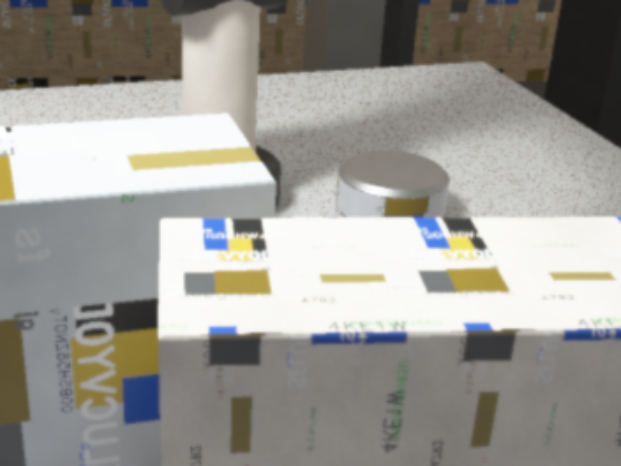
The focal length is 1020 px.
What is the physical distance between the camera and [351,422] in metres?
0.232

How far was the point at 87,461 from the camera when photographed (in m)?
0.331

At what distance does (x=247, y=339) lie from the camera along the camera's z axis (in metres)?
0.219

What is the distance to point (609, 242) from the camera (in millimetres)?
269
